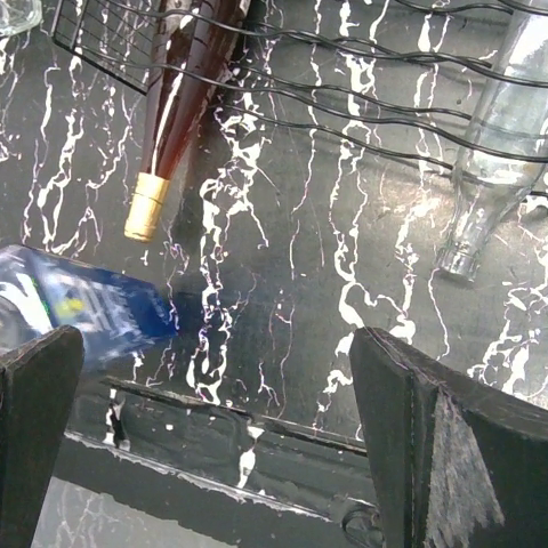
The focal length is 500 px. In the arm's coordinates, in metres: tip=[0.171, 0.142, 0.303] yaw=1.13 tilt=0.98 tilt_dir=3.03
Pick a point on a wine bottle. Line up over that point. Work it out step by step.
Wine bottle: at (193, 46)
Where the gripper would land: (381, 307)
Gap right in the picture ≈ -0.142 m
Gap up in the picture ≈ 0.224 m
Picture right, in the arm's axes = (cos(yaw), sin(yaw)) = (cos(1.13), sin(1.13)) = (0.427, 0.904)
Picture up, in the arm's axes = (-sin(yaw), cos(yaw)) = (-0.904, 0.427)
Move = gap right · picture right + gap up · picture up = -0.142 · (0.427, 0.904) + 0.224 · (-0.904, 0.427) = (-0.263, -0.033) m
Target = tip + move = (0.171, 0.142) + (-0.263, -0.033) = (-0.092, 0.109) m
Length of the move = √((-0.263)² + (-0.033)²) = 0.265 m
Lined up before moving (within 0.02 m)? 0.265 ≥ 0.02, so no
